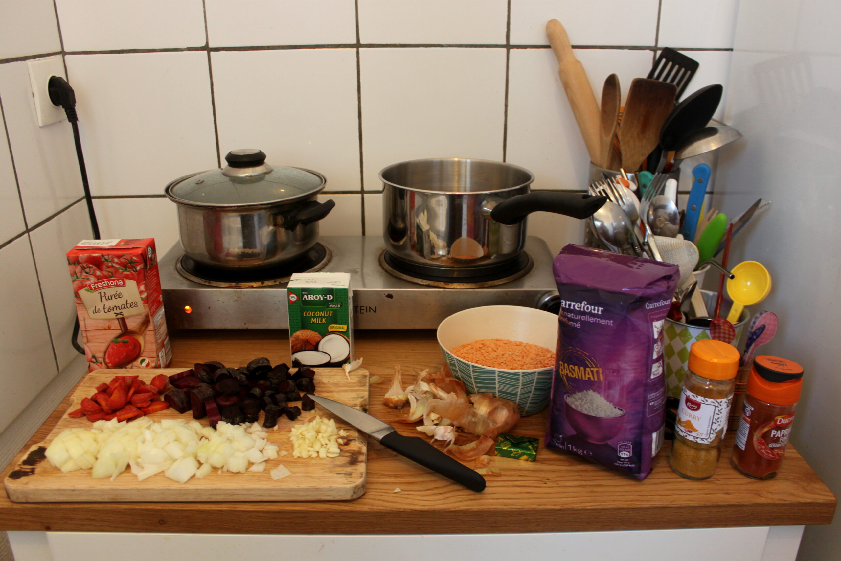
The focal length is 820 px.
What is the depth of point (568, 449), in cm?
86.0
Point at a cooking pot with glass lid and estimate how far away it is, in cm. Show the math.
Location: (248, 213)
Edges: (179, 216), (332, 208)
Span in pixels = sqrt((332 - 179)**2 + (216 - 208)**2) = 153 px
Real span ~ 19.1 cm
Distance from the camera = focal length * real span / span in pixels = 820 * 19.1 / 153 = 102.4 cm
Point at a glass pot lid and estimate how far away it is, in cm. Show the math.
Location: (246, 183)
Edges: (166, 190), (324, 178)
Span in pixels = sqrt((324 - 166)**2 + (190 - 178)**2) = 158 px
Real span ~ 20.1 cm
Distance from the camera = focal length * real span / span in pixels = 820 * 20.1 / 158 = 104.3 cm
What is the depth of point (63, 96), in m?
1.134
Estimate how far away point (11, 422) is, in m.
1.035
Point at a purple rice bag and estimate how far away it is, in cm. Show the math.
Location: (610, 358)
Edges: (610, 252), (610, 466)
Span in pixels = 466 - 252 = 214 px
Real span ~ 21.2 cm
Distance from the camera = focal length * real span / span in pixels = 820 * 21.2 / 214 = 81.2 cm
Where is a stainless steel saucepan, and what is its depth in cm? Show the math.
Location: (465, 210)
Edges: (383, 214), (603, 203)
Span in pixels = sqrt((603 - 383)**2 + (214 - 203)**2) = 220 px
Real span ~ 27.8 cm
Distance from the camera = focal length * real span / span in pixels = 820 * 27.8 / 220 = 103.6 cm
